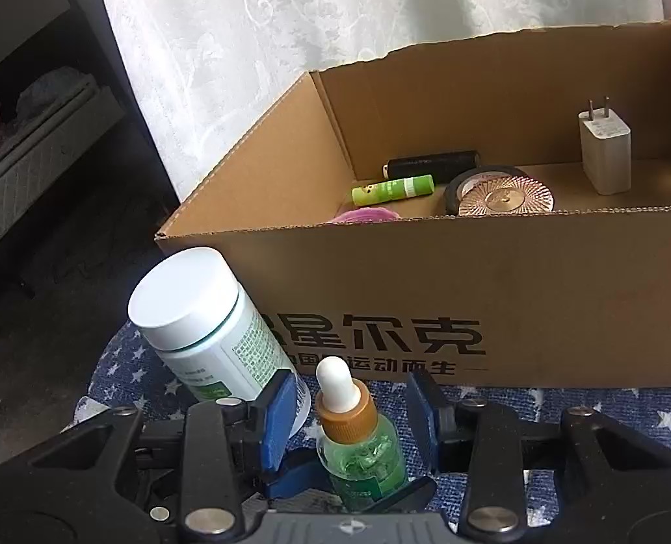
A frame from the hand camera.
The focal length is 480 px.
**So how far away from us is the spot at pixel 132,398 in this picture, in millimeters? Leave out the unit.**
317

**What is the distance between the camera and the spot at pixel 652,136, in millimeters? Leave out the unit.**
300

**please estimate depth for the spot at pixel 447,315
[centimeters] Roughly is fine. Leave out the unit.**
20

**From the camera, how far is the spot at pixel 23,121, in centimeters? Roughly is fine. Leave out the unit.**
185

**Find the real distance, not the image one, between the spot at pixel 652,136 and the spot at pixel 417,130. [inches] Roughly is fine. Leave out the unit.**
7

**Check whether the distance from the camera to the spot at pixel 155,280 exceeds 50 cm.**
No.

